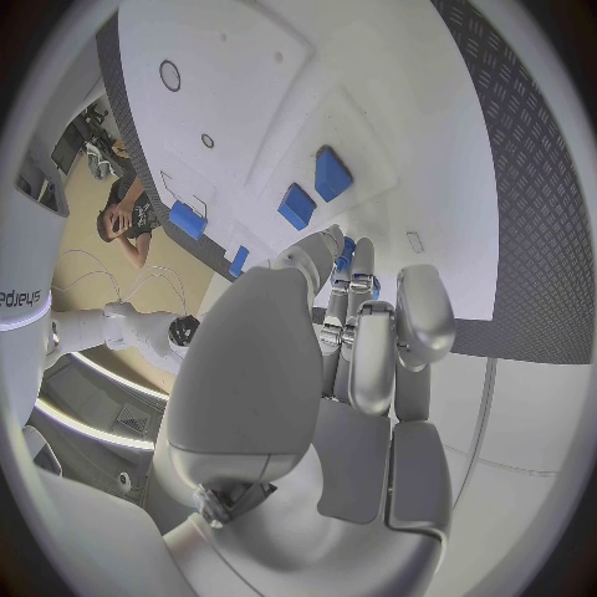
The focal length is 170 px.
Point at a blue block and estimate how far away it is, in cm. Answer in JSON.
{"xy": [332, 177], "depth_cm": 7.8}
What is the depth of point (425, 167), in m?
0.065
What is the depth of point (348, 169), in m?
0.083
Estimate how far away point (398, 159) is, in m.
0.070
